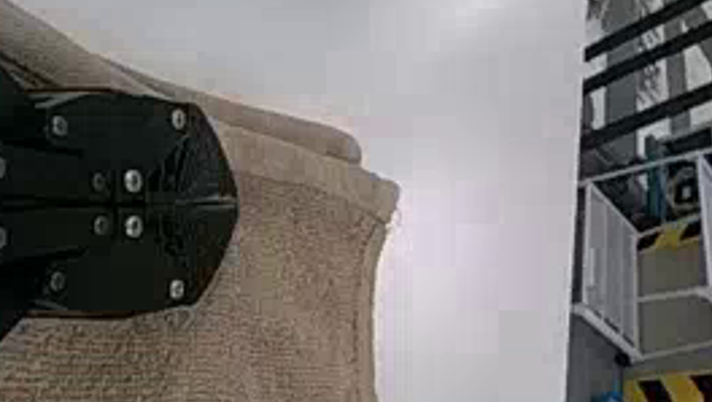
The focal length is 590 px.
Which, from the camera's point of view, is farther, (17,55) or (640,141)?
(640,141)

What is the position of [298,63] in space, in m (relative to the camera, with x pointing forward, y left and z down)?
(0.294, 0.027, -0.068)

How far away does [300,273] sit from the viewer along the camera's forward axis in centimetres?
24.4

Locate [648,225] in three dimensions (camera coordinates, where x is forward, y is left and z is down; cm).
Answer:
(229.7, -121.5, 10.2)

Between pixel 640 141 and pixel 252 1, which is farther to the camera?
pixel 640 141

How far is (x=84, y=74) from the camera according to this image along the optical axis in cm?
20.1

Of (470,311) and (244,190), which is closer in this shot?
(244,190)

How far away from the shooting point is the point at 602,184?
2.22 meters

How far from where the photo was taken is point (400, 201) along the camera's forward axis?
0.31 meters

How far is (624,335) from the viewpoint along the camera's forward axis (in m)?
1.93

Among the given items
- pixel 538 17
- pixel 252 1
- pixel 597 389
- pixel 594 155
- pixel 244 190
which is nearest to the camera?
pixel 244 190

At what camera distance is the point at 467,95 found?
1.265 ft

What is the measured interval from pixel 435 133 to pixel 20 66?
0.22 metres

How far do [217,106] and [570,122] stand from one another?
1.091 feet

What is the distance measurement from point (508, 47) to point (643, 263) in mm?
2029

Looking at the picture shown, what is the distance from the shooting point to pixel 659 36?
3435 mm

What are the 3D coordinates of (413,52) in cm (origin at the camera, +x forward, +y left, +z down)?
(36.0, -3.7, -9.2)

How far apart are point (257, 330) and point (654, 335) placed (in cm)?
209.0

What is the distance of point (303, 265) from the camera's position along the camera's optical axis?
0.809ft

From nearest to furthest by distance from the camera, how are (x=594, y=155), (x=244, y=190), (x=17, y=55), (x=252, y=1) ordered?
(x=17, y=55) < (x=244, y=190) < (x=252, y=1) < (x=594, y=155)

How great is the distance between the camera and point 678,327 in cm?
189.9

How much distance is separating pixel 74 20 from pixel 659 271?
2.27 meters
